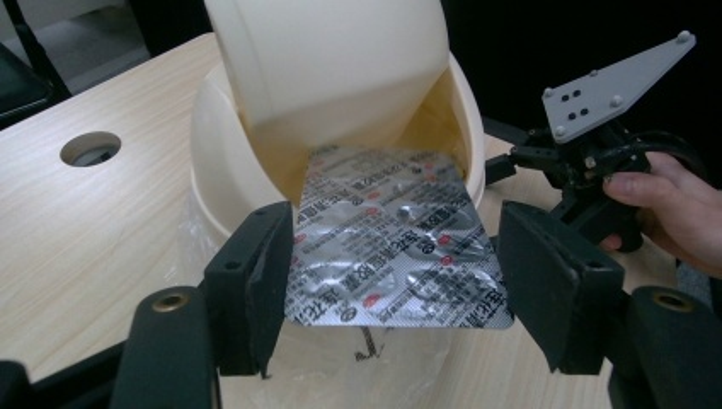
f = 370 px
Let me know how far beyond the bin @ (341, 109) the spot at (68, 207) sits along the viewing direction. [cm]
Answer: Roughly 17.4 cm
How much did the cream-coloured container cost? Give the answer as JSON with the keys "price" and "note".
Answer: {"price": null, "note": "The price can't be told from the photo."}
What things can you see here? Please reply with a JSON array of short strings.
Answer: ["silver foil blister pack", "cream-coloured bin", "clear plastic bag", "light wood-grain table", "black gripper fingers", "hand", "black device with a grey plate"]
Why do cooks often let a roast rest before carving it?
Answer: Resting lets the juices settle back through the meat, so less runs out when it is carved.
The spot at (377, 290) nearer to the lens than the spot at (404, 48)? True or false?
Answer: True
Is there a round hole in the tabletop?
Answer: Yes, there is a round hole in the tabletop on the left side.
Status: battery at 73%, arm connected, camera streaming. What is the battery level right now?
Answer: It's at 73%.
